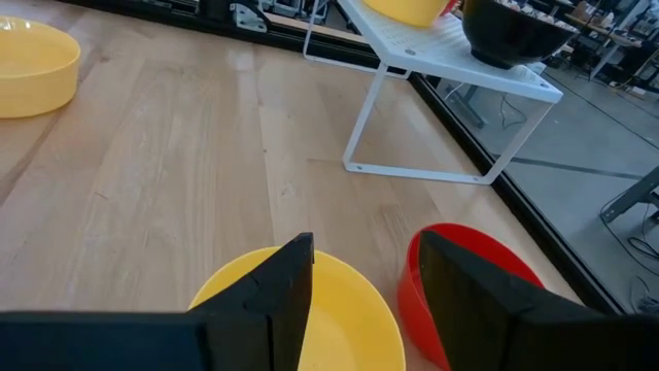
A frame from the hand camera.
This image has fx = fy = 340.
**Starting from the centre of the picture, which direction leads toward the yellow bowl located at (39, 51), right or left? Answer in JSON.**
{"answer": "left"}

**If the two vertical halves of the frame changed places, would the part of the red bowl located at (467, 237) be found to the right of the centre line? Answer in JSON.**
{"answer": "no"}

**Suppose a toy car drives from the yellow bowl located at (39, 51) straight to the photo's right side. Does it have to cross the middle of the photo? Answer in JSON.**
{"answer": "yes"}

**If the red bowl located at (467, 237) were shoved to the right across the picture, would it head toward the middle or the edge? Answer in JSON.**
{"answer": "the edge"}

